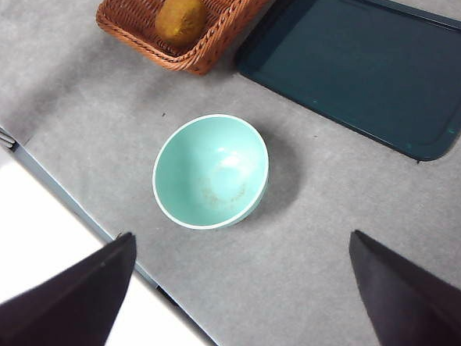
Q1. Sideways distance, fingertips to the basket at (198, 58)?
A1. Left 5.1 centimetres

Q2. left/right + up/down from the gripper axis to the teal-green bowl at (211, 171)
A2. Left 3.6 centimetres; down 8.6 centimetres

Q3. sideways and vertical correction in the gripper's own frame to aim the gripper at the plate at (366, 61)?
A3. Right 13.9 centimetres; up 3.0 centimetres

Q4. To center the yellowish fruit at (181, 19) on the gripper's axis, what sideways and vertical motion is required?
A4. Left 8.0 centimetres; up 7.5 centimetres

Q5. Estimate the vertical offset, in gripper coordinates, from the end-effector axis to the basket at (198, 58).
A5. Up 3.3 centimetres

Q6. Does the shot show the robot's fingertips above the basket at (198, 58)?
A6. No

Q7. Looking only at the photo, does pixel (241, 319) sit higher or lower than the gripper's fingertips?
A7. Lower

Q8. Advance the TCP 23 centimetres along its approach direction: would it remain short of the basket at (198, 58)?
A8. Yes

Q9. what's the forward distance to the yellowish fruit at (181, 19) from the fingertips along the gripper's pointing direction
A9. 38.9 centimetres

